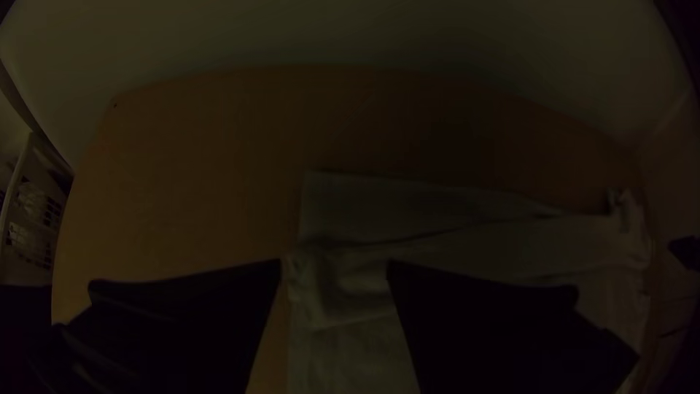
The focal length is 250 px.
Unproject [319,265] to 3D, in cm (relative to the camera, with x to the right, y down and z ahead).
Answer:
(-1.0, 4.4, 16.5)

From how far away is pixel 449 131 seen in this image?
23.3 cm

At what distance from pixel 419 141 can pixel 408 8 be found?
16.4 centimetres

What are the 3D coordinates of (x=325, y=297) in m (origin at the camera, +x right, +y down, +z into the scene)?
(-0.006, 0.064, 0.158)

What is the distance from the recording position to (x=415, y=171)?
8.24 inches

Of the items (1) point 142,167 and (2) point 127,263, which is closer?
(2) point 127,263

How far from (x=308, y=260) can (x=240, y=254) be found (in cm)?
5.2

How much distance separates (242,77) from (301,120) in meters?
0.10

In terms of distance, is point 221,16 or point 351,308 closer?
point 351,308

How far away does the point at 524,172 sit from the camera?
220 mm

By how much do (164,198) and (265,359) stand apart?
156 millimetres

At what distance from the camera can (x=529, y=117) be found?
264 millimetres

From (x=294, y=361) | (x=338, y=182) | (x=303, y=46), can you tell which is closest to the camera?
(x=294, y=361)

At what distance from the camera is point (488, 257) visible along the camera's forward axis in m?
0.17

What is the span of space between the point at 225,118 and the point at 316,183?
120 mm

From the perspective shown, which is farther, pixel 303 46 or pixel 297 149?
pixel 303 46

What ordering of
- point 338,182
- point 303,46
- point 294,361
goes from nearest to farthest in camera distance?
point 294,361
point 338,182
point 303,46

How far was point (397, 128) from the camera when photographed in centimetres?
22.9

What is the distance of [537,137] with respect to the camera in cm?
24.8

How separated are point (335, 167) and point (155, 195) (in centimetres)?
16.5

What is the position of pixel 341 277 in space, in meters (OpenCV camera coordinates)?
(0.005, 0.052, 0.162)

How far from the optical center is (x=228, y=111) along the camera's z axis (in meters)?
0.23

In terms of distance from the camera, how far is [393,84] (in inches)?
10.18
